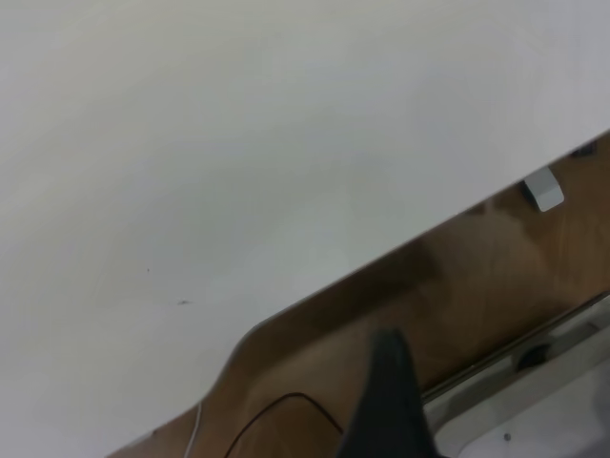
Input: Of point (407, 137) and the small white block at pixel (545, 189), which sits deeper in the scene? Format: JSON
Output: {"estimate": "small white block at pixel (545, 189)"}
